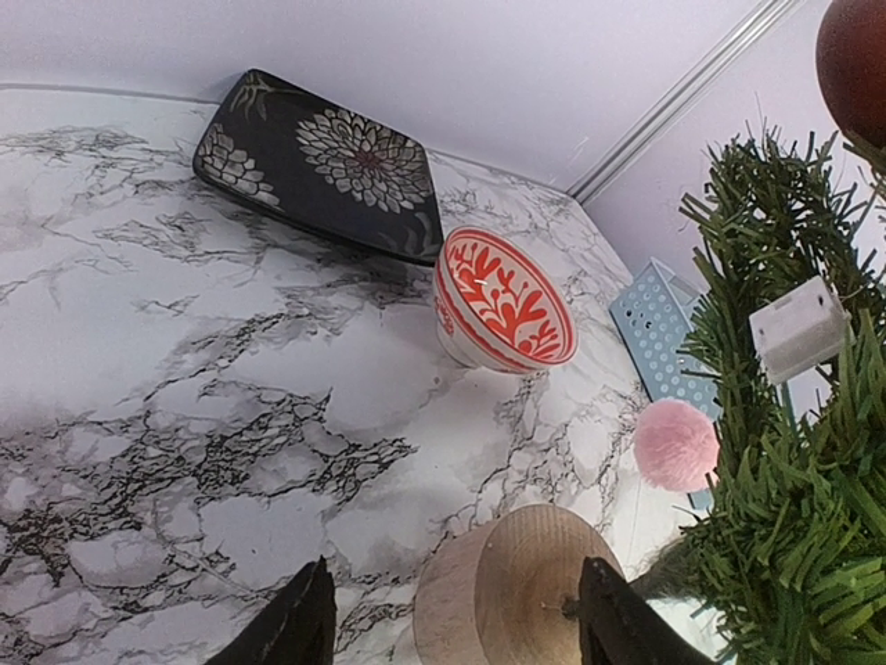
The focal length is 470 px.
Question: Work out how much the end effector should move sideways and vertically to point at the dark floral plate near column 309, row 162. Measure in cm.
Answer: I'd say 11.6 centimetres left and 7.4 centimetres up.

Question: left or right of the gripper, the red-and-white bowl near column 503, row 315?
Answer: Confirmed: right.

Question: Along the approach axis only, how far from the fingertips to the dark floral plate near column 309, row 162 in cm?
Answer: 30.9 centimetres or so.

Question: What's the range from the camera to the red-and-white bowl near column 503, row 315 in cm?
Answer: About 35.5 centimetres from the camera.

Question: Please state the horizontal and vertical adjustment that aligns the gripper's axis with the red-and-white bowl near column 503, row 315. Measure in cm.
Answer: Move the gripper 3.7 centimetres right and 4.2 centimetres down.

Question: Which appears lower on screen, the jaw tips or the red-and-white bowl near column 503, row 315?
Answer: The jaw tips are lower in the image.

